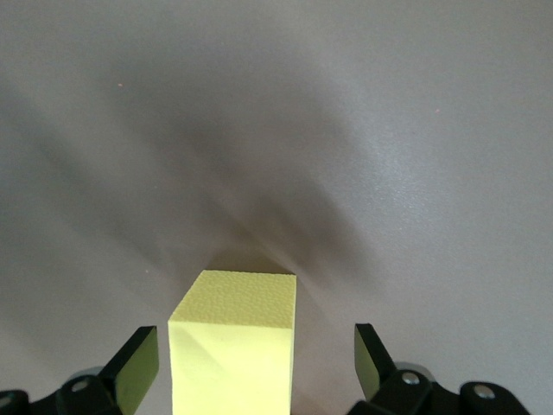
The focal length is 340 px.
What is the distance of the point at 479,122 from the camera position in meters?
0.177

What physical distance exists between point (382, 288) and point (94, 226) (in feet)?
0.603

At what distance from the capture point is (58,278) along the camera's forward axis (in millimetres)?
222

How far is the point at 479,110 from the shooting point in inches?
6.92

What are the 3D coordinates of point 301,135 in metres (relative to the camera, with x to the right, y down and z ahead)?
(0.013, -0.041, 0.187)

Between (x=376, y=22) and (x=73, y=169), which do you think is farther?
(x=73, y=169)

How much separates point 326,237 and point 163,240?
10.1 cm

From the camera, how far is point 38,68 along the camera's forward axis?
191mm

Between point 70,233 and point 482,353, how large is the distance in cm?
27.3

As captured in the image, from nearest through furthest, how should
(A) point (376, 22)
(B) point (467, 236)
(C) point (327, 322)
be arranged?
(A) point (376, 22)
(B) point (467, 236)
(C) point (327, 322)

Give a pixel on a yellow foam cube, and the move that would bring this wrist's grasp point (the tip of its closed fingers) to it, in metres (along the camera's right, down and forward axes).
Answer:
[235,341], offset (-0.010, 0.003, -0.007)

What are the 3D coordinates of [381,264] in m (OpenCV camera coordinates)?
(0.062, 0.034, 0.200)

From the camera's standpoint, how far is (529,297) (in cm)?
19.7

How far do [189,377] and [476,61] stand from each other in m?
0.215

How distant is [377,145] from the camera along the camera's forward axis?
0.605ft

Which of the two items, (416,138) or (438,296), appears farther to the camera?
(438,296)

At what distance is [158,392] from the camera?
23.7cm

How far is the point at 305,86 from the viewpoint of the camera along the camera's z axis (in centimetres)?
18.1
